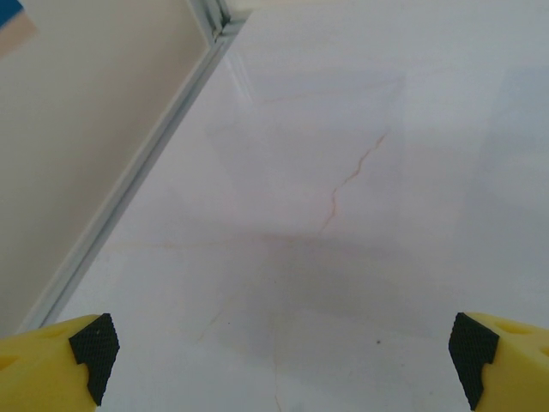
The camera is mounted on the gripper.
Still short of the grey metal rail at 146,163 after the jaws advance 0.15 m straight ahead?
yes
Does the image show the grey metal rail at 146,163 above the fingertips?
yes
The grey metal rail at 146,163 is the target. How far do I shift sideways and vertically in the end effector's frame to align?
left: 13.4 cm; down: 3.8 cm
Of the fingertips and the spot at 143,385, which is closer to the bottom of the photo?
the spot at 143,385
